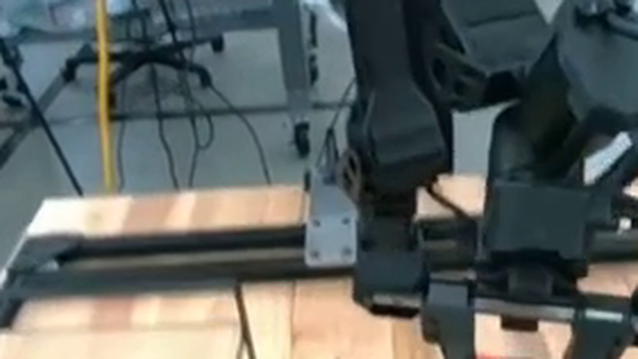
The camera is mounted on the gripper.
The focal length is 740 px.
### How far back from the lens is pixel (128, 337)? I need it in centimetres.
44.8 centimetres.

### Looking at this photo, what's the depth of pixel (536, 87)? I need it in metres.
0.394 metres.

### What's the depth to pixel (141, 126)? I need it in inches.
108.9 inches.

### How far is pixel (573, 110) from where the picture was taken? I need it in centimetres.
36.7 centimetres.

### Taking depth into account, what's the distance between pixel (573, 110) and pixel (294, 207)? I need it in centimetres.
49.5 centimetres.

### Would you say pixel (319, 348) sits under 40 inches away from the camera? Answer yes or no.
Yes.

